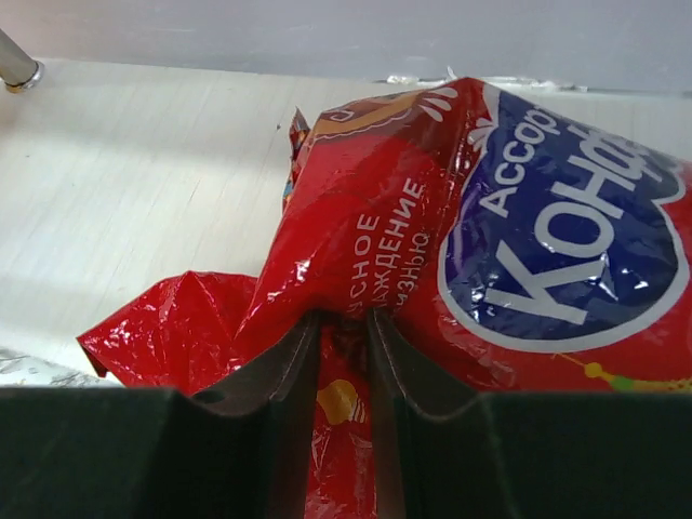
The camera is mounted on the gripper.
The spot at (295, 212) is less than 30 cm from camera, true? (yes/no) yes
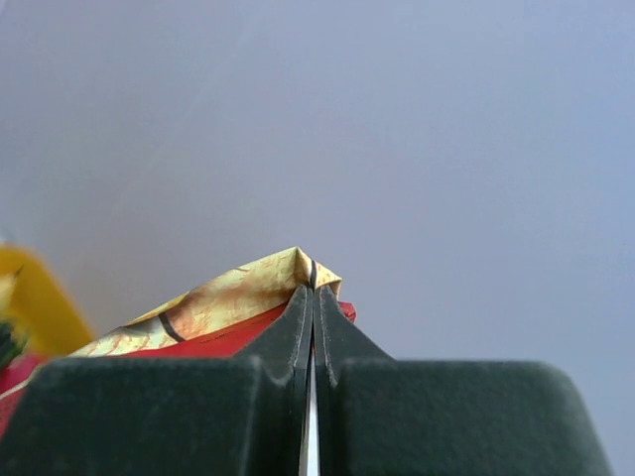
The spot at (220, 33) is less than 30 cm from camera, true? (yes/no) no
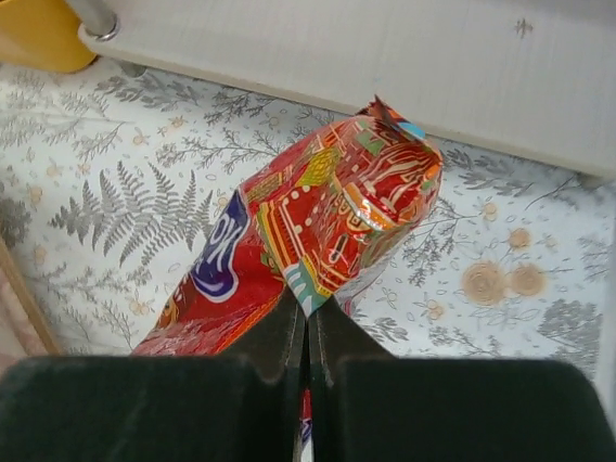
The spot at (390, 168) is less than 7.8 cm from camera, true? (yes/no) no
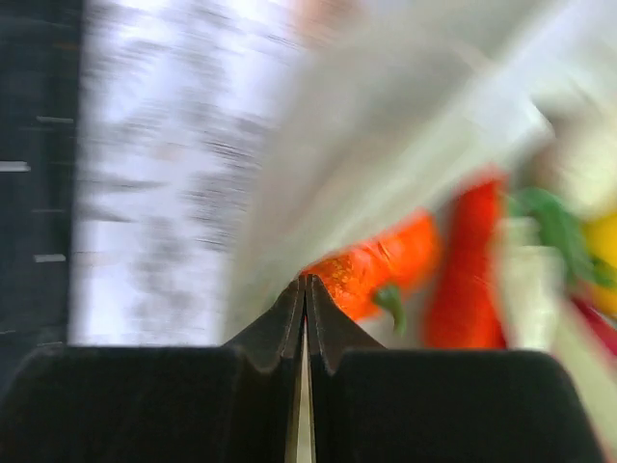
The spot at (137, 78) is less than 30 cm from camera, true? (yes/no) yes
